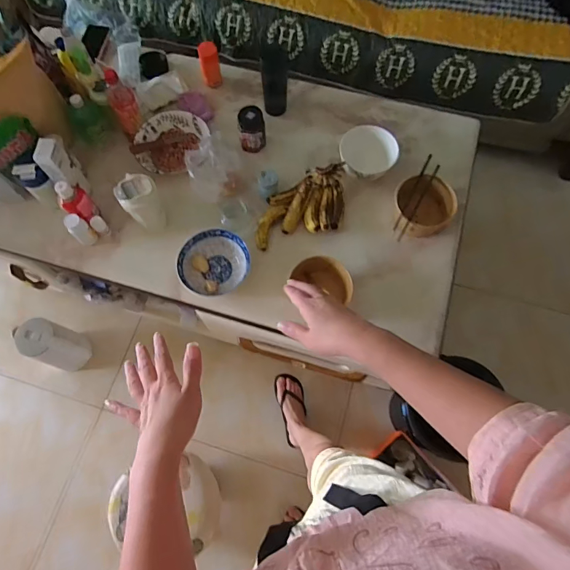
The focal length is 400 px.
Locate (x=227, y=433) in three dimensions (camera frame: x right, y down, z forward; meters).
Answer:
(-0.185, 0.480, 1.274)

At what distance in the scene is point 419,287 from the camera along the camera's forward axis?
896 mm

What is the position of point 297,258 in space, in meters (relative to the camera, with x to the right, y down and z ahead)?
(0.028, -0.062, 0.959)

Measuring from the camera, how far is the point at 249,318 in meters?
0.941

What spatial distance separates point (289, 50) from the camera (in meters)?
1.281

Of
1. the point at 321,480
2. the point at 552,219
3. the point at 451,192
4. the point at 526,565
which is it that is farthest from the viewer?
the point at 552,219

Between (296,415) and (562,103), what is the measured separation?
1155 mm

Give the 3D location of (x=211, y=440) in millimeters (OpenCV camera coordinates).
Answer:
(-232, 493, 1248)

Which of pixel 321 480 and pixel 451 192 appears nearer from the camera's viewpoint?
pixel 321 480

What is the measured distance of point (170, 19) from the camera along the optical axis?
1315 mm

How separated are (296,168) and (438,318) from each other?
0.493m

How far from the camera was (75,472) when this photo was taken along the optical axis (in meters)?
1.206

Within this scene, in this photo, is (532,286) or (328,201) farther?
(532,286)

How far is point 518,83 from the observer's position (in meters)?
1.159

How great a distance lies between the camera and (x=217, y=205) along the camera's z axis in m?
0.983

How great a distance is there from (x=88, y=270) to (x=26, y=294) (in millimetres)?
509

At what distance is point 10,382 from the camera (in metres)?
1.304

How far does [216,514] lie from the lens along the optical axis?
1.022 m

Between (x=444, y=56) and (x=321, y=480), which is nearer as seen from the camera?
(x=321, y=480)

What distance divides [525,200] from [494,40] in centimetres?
49.2

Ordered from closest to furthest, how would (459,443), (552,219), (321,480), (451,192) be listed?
(459,443) → (321,480) → (451,192) → (552,219)

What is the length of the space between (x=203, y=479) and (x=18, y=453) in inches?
26.12

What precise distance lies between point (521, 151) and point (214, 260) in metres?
1.022
